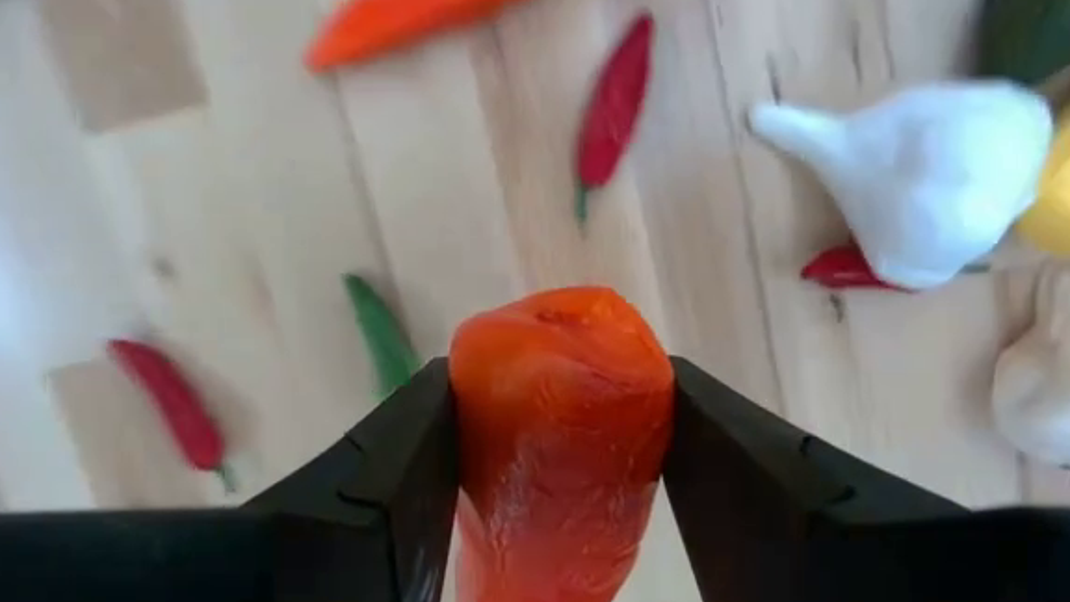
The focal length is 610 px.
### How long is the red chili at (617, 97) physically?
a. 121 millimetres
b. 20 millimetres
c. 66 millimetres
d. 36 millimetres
c

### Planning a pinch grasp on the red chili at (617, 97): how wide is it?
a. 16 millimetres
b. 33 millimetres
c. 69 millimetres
a

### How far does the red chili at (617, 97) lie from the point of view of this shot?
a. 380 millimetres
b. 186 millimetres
b

